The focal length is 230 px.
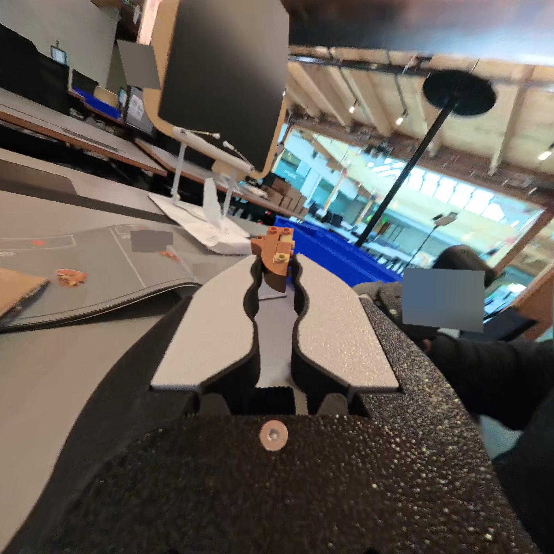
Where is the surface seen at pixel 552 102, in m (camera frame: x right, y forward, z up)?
(3.493, 2.951, 2.211)

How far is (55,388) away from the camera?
0.464 feet

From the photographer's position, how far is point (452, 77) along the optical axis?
1.263 metres

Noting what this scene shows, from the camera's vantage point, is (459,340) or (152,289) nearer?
(152,289)

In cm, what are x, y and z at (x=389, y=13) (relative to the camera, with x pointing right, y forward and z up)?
(98.0, 202.1, 229.5)

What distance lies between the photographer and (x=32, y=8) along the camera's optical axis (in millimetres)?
4477

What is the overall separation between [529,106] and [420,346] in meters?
5.042

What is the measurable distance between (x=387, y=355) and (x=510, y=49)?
2943 millimetres

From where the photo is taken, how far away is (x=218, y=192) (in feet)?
6.779

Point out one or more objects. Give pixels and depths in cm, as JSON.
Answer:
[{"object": "blue bin", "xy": [329, 252], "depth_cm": 43.3}, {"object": "open grey booklet", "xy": [105, 269], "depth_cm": 22.5}, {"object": "small brown brick assembly", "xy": [274, 258], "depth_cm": 12.9}, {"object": "dark board", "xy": [222, 75], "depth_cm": 52.0}, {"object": "grey table", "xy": [75, 359], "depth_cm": 16.1}]

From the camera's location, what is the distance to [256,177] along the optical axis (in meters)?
0.668

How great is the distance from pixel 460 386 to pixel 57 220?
577 mm

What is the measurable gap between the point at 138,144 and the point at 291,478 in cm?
245.6

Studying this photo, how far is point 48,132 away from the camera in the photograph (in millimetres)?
1128

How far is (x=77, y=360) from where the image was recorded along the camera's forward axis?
0.528 feet

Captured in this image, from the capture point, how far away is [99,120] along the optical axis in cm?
321.4

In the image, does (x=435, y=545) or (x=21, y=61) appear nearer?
(x=435, y=545)
